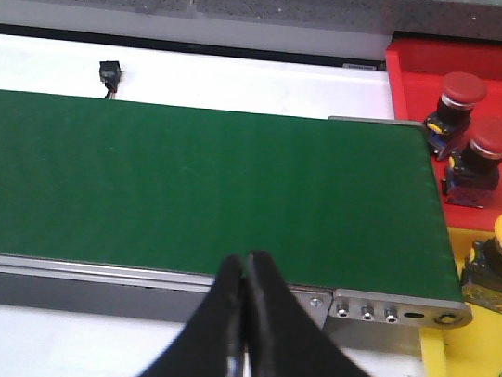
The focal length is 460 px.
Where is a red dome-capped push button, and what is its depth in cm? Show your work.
Position in the image: (463, 87)
Edge pixels: (443, 87), (485, 87)
Size in pixels = 485 - 443 = 42 px
True size ≈ 3.5 cm
Distance from the camera = focal length · true size / size in pixels = 460 · 3.5 / 42 = 38.3 cm
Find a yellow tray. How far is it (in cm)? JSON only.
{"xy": [465, 358], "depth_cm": 31.2}
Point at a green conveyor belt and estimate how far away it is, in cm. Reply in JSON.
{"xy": [114, 182], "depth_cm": 32.0}
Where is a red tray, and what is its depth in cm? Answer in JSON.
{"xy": [418, 63], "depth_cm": 51.4}
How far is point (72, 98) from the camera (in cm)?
37.5
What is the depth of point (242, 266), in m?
0.105
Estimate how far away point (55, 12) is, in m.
0.532
